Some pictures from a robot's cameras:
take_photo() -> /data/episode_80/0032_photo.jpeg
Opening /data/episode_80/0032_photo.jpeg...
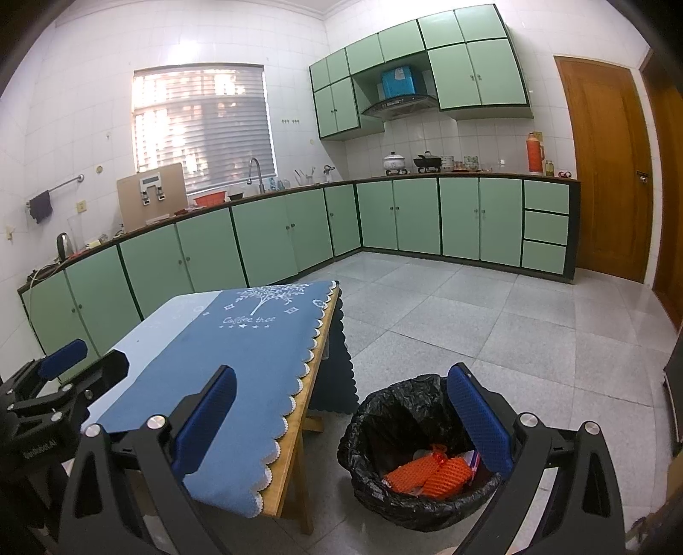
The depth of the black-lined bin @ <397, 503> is 0.31 metres.
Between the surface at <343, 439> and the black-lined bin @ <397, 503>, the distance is 0.19 metres.
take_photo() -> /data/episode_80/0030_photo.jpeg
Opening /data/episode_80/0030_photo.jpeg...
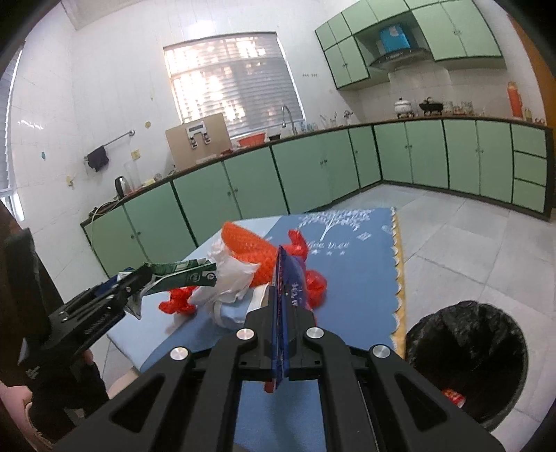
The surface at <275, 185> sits 1.86 metres from the camera.
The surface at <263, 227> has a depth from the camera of 0.64 metres.
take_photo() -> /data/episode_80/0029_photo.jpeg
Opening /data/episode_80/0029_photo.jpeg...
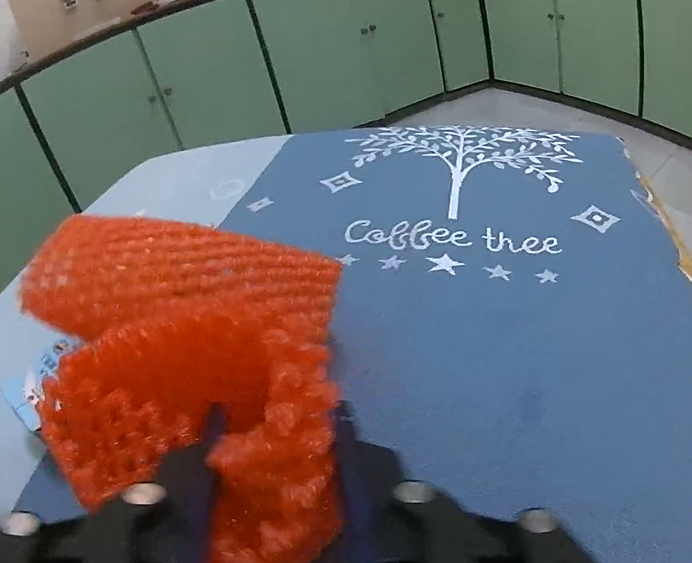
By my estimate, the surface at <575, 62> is 1.70 metres from the camera.
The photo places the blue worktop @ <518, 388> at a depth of 0.16 metres.
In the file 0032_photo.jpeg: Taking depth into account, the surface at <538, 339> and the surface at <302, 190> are 2.09 metres apart.
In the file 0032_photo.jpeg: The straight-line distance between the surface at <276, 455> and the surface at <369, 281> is 1.84 metres.
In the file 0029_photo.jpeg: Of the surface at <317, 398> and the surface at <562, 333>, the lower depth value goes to the surface at <317, 398>.
